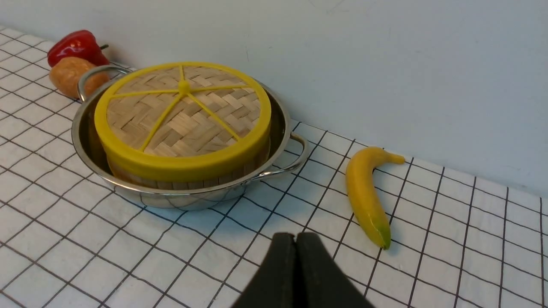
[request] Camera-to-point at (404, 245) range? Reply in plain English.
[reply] Depth: 49.1 cm.
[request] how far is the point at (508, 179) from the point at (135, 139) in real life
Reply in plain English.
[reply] About 53.2 cm, straight-line.
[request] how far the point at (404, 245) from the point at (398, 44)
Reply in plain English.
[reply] About 27.0 cm, straight-line.
